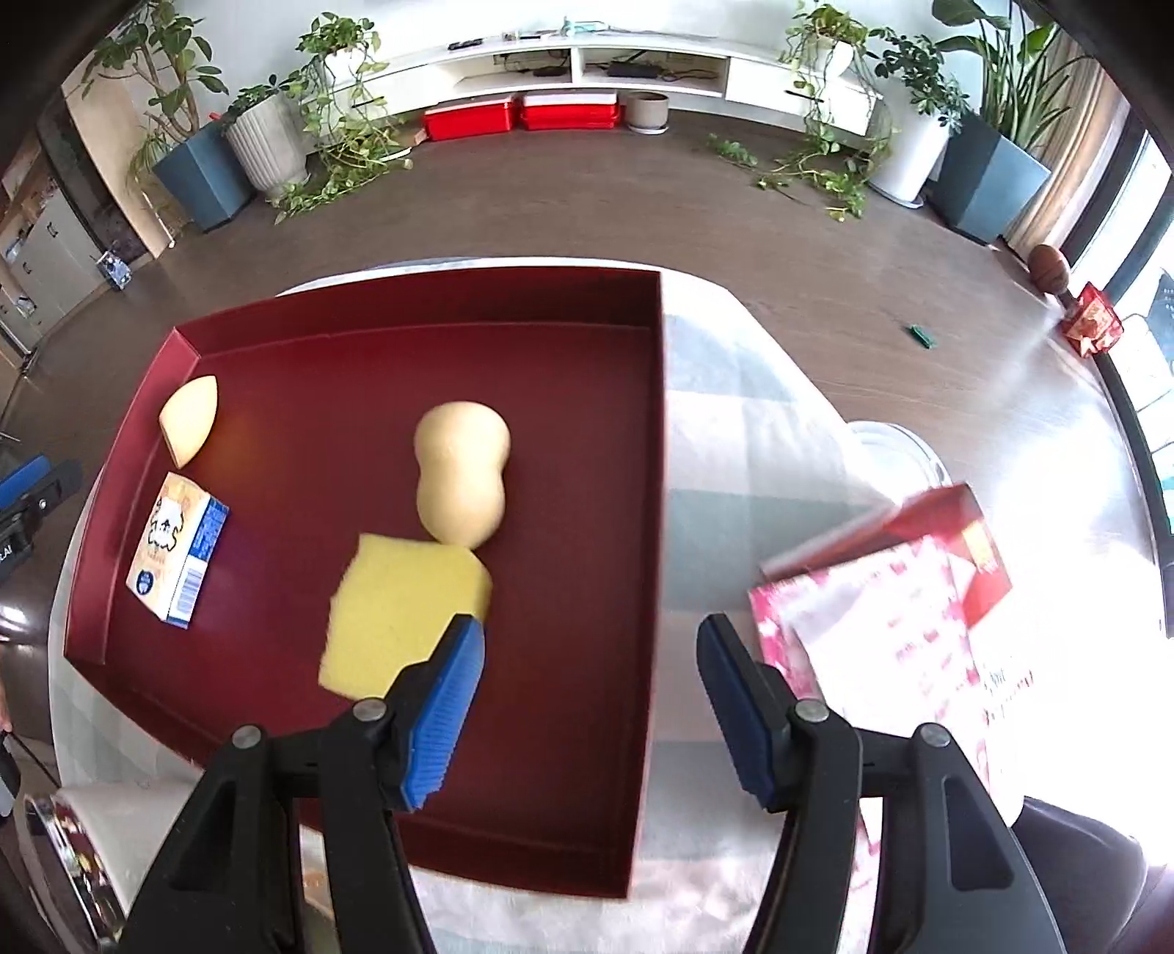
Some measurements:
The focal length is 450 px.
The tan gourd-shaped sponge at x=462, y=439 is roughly 3.1 centimeters across.
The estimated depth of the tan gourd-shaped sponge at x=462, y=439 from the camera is 16.4 centimeters.
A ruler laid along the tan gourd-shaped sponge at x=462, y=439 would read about 5.5 centimeters.
